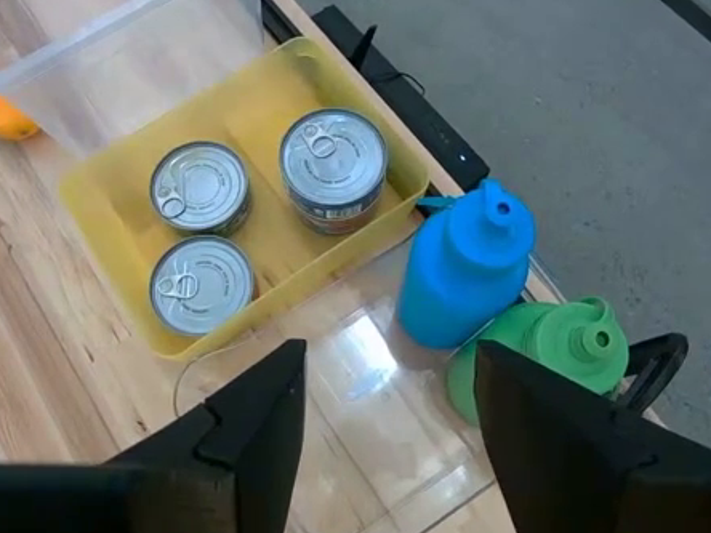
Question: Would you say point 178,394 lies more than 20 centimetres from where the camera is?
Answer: Yes.

